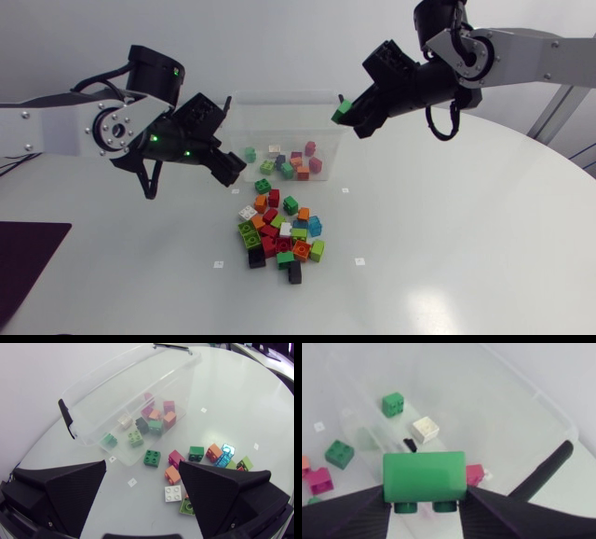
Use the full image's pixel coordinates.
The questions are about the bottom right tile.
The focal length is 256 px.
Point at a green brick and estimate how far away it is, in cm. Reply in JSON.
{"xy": [423, 474], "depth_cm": 9.6}
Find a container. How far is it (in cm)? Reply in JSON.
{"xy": [512, 386], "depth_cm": 29.4}
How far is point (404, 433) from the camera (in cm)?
41.9
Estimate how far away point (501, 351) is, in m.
0.624
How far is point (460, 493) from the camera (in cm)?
9.5
